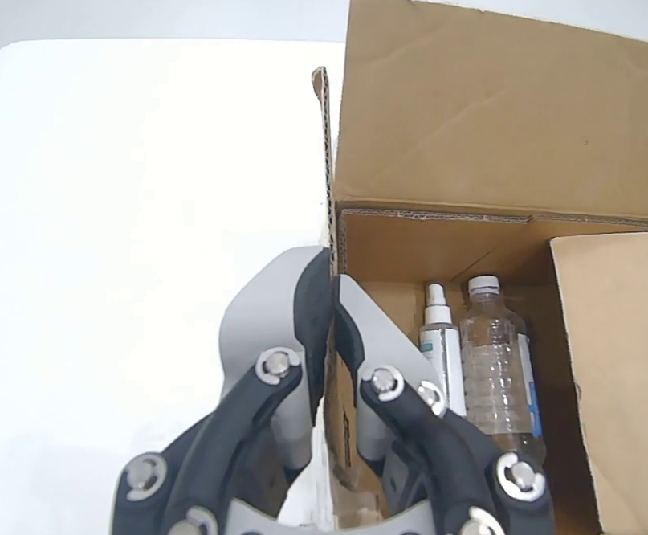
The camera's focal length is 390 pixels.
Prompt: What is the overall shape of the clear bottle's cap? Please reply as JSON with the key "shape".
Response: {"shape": "cylindrical"}

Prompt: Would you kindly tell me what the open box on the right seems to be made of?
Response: Corrugated cardboard

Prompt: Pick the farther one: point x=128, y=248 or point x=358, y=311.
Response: Point x=128, y=248.

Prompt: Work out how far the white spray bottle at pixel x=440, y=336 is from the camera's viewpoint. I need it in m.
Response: 0.325 metres.

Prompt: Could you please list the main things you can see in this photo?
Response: Gripper, open box, two bottles, white table

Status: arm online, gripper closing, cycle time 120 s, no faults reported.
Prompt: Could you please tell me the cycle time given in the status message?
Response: 120 s

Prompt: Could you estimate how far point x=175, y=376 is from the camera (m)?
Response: 0.356 metres.

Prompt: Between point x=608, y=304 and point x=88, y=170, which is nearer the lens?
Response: Point x=608, y=304.

